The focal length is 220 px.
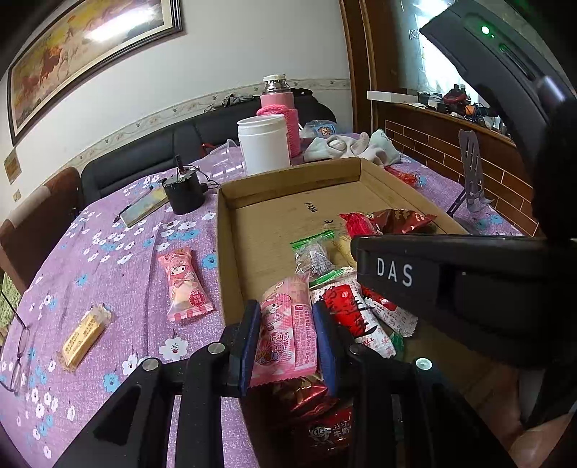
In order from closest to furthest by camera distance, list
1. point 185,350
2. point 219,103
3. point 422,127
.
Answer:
point 185,350 < point 422,127 < point 219,103

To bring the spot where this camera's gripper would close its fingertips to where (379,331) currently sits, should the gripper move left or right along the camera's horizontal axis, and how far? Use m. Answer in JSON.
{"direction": "right", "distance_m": 0.055}

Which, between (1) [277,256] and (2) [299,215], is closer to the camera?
(1) [277,256]

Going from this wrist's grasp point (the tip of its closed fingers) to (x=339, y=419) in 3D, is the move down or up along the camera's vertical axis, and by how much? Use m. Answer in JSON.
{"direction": "down", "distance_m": 0.059}

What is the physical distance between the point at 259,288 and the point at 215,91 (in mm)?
1595

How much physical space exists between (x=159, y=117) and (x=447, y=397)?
1.78 m

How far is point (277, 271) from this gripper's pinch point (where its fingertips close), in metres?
0.07

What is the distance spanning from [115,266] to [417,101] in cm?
143.8

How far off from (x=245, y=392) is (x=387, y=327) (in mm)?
105

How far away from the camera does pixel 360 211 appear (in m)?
0.25

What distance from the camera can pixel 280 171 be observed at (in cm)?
27.5

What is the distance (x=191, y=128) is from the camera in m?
1.15

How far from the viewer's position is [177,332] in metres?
0.16

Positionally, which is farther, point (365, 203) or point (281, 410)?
point (365, 203)

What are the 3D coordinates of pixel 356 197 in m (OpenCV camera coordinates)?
(0.094, -0.068, 0.276)

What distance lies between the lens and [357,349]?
7.7cm

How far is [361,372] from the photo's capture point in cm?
6.6

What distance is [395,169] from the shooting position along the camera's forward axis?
0.32 metres

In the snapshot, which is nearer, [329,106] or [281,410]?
[281,410]

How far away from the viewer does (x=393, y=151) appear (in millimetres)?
339

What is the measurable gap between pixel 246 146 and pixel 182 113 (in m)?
1.36

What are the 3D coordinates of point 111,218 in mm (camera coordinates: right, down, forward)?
(-382, -65, 375)

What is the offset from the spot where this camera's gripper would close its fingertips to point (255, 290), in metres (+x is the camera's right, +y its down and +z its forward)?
(-0.025, 0.001, 0.055)

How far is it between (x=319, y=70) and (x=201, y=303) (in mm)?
1809

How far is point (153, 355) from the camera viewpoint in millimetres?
146

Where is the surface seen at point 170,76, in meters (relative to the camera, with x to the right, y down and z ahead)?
(-0.795, -1.198, 1.031)

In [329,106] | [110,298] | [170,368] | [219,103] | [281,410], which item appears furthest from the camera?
[329,106]
